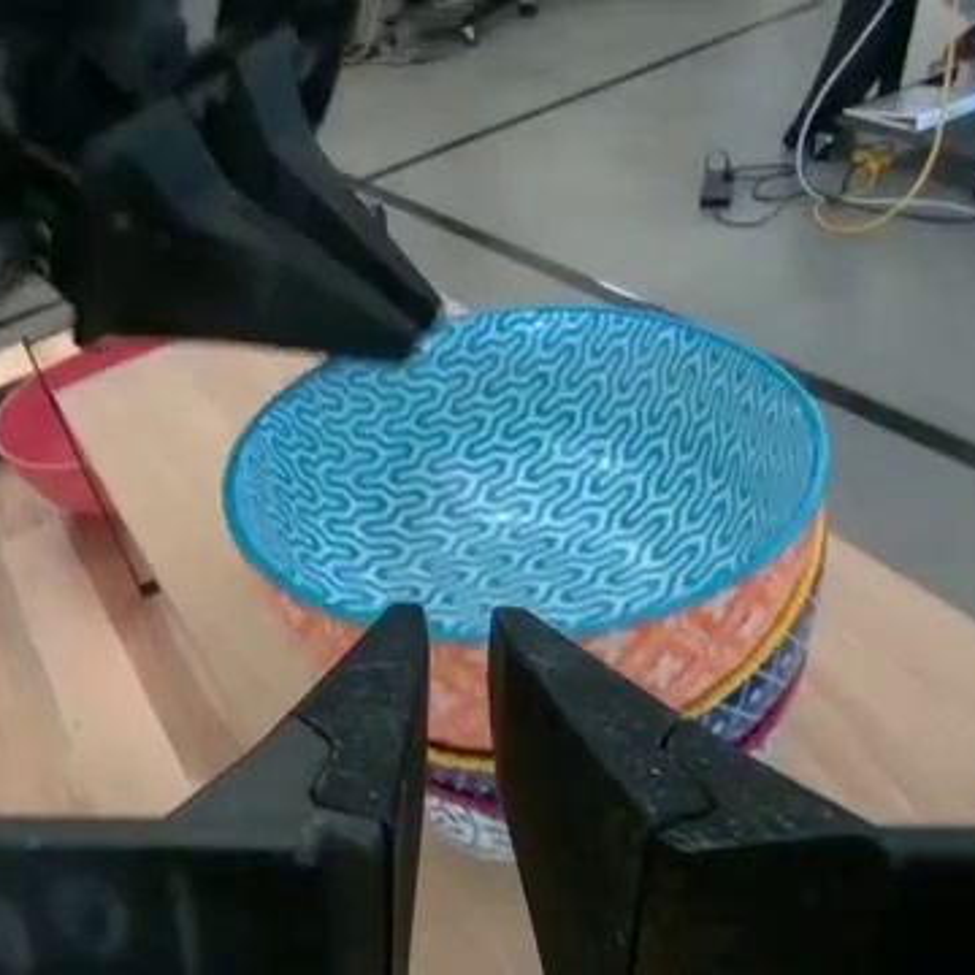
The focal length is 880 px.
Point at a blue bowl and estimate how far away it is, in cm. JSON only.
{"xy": [567, 469], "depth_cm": 22.3}
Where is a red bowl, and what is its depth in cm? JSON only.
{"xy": [31, 437], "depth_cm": 61.4}
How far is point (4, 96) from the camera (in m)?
0.20
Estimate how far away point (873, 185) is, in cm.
281.3
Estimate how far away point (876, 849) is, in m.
0.04
